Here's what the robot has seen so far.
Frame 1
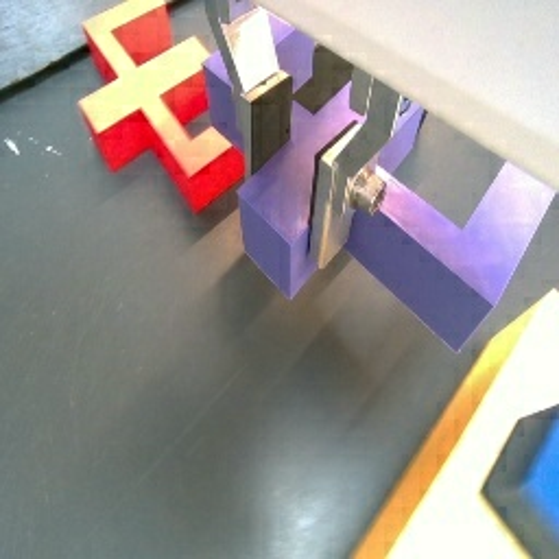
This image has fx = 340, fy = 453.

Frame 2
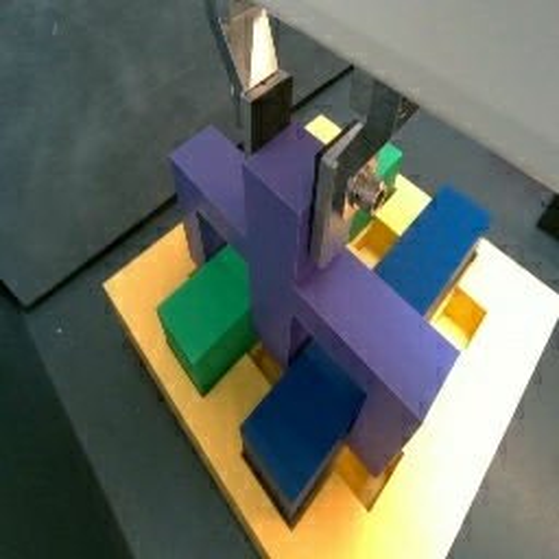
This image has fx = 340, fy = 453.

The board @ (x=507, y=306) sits 232 millimeters from the camera.
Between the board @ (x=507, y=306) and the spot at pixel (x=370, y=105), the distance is 194 millimeters.
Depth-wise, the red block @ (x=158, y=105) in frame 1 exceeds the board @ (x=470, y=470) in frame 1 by 98 millimeters.
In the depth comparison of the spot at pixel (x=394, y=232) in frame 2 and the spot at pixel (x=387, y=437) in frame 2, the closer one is the spot at pixel (x=387, y=437) in frame 2.
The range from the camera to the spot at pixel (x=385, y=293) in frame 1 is 240 millimeters.
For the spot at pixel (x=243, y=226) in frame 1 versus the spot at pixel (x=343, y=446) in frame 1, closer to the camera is the spot at pixel (x=243, y=226) in frame 1.
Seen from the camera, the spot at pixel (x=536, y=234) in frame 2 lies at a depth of 338 millimeters.
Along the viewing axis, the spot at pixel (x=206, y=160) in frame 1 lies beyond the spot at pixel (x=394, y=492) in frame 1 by 41 millimeters.
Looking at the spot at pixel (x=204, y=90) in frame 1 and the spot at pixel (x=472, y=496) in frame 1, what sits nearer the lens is the spot at pixel (x=472, y=496) in frame 1.
